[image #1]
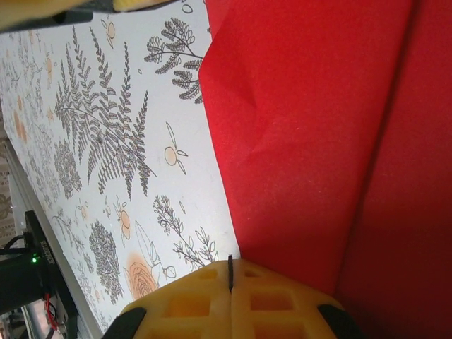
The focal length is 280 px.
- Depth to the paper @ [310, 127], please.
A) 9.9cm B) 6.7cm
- B
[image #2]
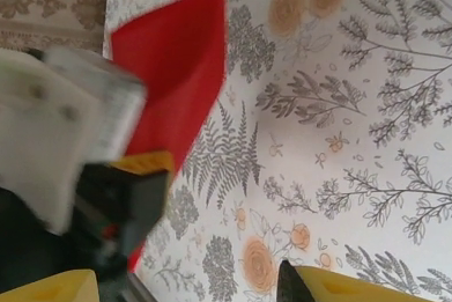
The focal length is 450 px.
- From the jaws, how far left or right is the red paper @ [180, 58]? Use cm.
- Left by 0.3cm
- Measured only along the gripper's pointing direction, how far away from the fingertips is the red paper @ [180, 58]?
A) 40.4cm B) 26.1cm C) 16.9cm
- C
